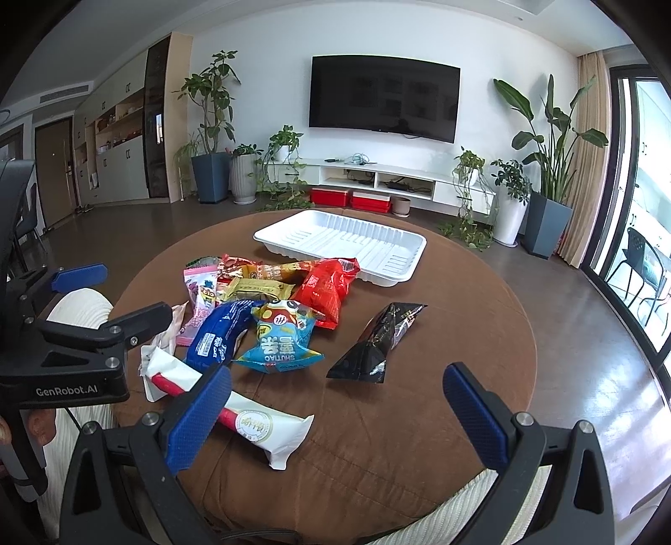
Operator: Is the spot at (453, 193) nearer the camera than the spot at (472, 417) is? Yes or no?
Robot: No
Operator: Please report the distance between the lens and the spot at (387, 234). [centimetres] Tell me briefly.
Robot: 50.0 centimeters from the camera.
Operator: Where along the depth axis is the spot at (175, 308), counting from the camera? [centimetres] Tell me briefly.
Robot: That's 26.7 centimeters.
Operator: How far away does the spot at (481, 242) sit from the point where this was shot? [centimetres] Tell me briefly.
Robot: Close to 173.6 centimeters.
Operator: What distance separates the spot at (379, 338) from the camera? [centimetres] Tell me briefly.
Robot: The depth is 23.4 centimeters.
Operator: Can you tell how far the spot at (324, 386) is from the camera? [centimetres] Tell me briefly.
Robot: 22.4 centimeters.
